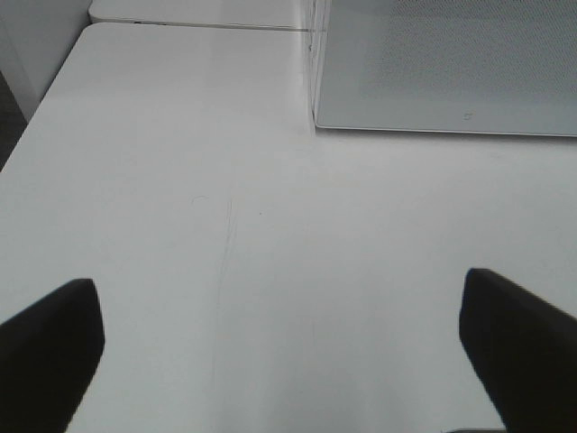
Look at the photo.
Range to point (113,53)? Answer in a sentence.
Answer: The camera sees point (113,53) at a depth of 655 mm.
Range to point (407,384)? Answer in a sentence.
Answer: The camera sees point (407,384) at a depth of 356 mm.
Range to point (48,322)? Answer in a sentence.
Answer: The camera sees point (48,322) at a depth of 95 mm.
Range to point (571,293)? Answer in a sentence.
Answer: The camera sees point (571,293) at a depth of 412 mm.
